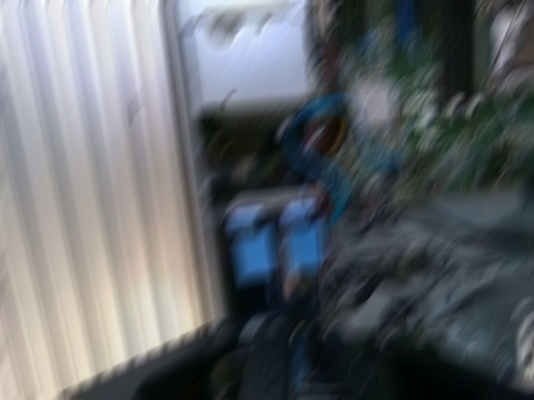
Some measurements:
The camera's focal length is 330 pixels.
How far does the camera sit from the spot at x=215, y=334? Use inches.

Looks like 3.9 in.

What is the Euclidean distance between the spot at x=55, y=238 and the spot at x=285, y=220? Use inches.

9.9 in

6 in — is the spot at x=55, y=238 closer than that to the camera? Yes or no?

No.

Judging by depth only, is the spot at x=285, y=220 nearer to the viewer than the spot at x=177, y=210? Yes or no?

Yes.

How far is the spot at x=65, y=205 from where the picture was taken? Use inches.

Approximately 12.4 in.

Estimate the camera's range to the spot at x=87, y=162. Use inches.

Roughly 12.3 in.

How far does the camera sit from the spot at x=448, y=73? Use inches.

12.8 in or so.

